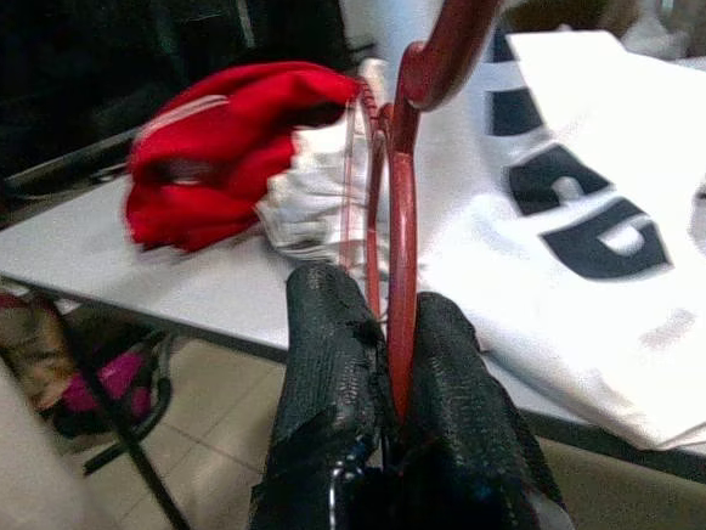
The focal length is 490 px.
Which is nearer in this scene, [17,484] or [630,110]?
[630,110]

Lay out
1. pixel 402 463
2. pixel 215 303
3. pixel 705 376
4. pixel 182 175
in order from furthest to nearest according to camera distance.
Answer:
pixel 182 175 > pixel 215 303 > pixel 705 376 > pixel 402 463

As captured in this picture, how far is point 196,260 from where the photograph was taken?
445 mm

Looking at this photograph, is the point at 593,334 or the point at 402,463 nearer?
the point at 402,463

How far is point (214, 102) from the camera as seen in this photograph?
472 mm

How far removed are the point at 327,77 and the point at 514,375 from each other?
355 mm

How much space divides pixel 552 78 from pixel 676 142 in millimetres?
106

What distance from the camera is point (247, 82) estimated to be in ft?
1.633

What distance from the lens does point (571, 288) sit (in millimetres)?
253

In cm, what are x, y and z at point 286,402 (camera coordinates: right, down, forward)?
(-0.9, 1.8, 6.3)

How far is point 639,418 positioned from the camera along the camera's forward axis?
0.204 meters

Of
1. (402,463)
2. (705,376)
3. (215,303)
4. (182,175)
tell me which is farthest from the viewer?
(182,175)

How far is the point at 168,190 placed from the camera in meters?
0.463

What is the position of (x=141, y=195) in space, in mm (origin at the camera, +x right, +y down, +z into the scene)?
(-216, -71, 499)

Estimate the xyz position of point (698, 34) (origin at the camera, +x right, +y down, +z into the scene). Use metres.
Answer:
(0.828, -0.553, 1.200)

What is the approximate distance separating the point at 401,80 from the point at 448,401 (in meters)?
0.049

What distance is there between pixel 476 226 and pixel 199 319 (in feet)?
0.670

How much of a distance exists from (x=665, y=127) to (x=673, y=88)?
0.041 m

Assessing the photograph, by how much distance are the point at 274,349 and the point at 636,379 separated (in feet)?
0.644

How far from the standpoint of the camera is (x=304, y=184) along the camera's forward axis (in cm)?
35.1

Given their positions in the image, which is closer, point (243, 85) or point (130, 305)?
point (130, 305)

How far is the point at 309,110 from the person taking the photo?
48.9 cm

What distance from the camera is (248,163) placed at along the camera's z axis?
47.5cm
